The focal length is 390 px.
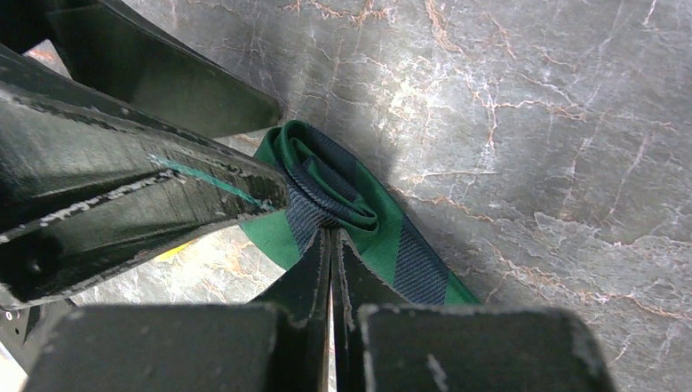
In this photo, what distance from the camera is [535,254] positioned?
5.61 inches

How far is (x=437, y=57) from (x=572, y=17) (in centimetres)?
4.4

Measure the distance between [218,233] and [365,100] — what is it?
11.1 centimetres

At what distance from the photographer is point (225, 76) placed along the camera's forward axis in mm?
156

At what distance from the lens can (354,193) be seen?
0.158 meters

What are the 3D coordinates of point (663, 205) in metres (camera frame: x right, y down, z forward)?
(0.101, 0.003, 0.124)

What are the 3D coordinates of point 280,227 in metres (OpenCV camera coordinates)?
(-0.026, 0.012, 0.151)

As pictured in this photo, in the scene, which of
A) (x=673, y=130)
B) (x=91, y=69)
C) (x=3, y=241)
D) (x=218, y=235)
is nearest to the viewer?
(x=3, y=241)

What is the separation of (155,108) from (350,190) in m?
0.088

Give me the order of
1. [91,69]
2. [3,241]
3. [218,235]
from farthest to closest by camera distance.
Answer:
1. [218,235]
2. [91,69]
3. [3,241]

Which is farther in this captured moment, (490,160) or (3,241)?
(490,160)

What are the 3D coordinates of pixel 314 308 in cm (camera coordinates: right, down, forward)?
(-0.6, 2.2, 7.5)

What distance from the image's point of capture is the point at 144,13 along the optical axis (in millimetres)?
201

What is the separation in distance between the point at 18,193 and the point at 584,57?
17.1cm

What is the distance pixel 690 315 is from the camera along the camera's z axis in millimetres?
126

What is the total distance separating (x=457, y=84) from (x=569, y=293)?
0.282ft

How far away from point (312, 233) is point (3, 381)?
429mm

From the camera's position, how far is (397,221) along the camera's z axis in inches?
6.12

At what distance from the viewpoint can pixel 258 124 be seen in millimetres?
172

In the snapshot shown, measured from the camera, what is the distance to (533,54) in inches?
5.13

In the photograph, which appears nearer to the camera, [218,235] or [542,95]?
[542,95]

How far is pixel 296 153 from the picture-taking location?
0.491ft
